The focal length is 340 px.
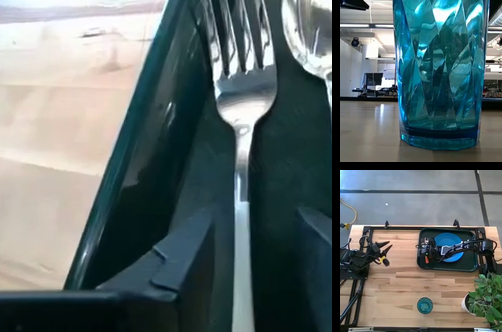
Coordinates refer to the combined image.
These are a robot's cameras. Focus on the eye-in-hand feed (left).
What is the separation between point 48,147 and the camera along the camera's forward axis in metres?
0.190

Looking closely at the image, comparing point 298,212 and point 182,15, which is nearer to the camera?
point 298,212

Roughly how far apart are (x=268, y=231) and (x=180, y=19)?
0.093m

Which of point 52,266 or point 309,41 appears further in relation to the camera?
point 52,266

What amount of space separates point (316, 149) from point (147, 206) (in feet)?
0.222

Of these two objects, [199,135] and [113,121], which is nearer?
[199,135]

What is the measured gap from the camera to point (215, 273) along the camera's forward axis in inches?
4.81

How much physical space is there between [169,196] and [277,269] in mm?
51

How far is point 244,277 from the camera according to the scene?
0.113 metres

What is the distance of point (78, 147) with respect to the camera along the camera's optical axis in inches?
7.04

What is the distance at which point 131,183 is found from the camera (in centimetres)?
13.3

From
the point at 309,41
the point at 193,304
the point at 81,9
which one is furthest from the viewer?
the point at 81,9

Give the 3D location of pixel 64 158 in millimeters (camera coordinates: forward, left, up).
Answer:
(182, 50, 4)

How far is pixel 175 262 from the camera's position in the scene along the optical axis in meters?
0.068

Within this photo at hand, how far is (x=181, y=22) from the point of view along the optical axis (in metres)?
0.141

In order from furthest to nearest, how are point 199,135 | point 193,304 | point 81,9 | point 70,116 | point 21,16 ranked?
point 21,16, point 81,9, point 70,116, point 199,135, point 193,304

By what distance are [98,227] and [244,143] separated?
0.062m

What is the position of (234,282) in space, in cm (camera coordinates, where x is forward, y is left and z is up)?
(11.4, -2.4, -4.0)

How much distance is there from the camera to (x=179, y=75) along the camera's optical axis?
0.141 metres

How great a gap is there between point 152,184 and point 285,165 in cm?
5.2

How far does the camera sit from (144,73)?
0.456ft

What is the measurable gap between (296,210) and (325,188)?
16 millimetres

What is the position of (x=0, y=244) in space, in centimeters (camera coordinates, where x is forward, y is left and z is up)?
(18.7, 8.2, -3.9)
